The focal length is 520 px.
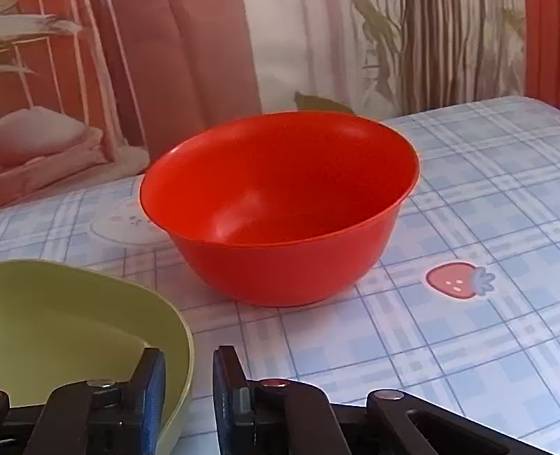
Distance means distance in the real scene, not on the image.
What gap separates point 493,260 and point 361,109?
30.1cm

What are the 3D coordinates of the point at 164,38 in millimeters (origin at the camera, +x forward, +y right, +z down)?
(427, -96, -165)

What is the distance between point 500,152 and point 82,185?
0.366m

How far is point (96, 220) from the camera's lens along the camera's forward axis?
30.4cm

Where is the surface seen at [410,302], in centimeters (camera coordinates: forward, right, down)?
(21.6, 5.6, 3.1)

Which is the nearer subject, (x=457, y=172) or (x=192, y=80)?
(x=457, y=172)

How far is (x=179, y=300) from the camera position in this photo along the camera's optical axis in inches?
9.17

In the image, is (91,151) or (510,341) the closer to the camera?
(510,341)

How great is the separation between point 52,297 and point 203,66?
1.028 ft

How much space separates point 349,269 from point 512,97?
288 mm

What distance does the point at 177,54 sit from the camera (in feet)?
1.436

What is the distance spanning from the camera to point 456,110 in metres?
0.384

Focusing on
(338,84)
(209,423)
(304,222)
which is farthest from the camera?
(338,84)

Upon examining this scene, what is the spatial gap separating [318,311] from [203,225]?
7.1 cm

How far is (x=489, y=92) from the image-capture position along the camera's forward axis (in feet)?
1.663

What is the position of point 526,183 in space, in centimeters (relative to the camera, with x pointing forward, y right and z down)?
(28.2, 14.6, -2.6)

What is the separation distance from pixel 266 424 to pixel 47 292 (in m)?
0.132

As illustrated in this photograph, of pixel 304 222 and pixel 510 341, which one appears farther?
pixel 304 222

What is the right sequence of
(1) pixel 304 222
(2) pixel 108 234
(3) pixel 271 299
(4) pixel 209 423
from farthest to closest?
(2) pixel 108 234 → (1) pixel 304 222 → (3) pixel 271 299 → (4) pixel 209 423

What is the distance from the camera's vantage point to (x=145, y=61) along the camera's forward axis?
1.422 feet

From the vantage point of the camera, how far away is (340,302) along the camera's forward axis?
22.2 centimetres

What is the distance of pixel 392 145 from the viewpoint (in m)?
0.232

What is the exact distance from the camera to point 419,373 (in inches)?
7.25
